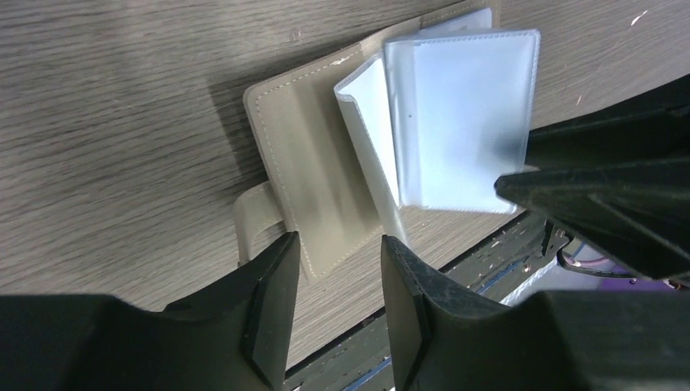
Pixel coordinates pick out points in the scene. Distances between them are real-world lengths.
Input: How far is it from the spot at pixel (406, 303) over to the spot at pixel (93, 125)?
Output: 113 mm
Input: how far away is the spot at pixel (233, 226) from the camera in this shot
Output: 161 mm
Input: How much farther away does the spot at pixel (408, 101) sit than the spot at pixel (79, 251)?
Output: 40 mm
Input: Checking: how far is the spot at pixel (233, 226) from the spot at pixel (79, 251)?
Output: 58 mm
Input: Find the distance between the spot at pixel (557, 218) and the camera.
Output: 162 mm
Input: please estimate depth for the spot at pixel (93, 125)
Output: 114 mm
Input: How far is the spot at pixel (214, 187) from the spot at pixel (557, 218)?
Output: 155 mm
